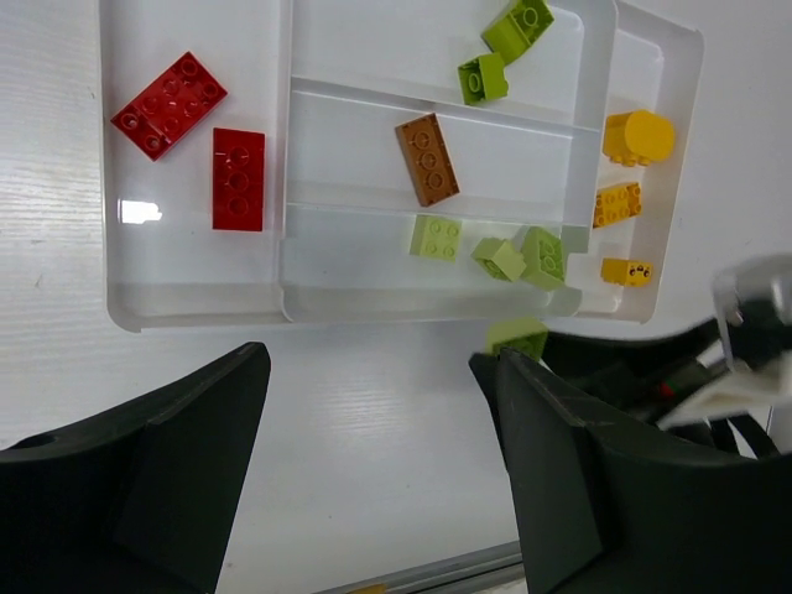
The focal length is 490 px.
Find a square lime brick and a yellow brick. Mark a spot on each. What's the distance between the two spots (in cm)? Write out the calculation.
Square lime brick: pixel (436, 234), depth: about 38.4 cm
Yellow brick: pixel (631, 272), depth: about 45.4 cm
Offset in the image plane: about 19.1 cm
Depth offset = 45.4 - 38.4 = 7.0 cm
Total distance = sqrt(offset in the image plane^2 + depth offset^2) = sqrt(19.1^2 + 7.0^2) = 20.3 cm
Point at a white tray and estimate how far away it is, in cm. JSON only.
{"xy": [366, 67], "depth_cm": 35.1}
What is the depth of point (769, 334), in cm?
17.6
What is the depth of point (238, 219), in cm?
31.7
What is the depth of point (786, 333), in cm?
17.2
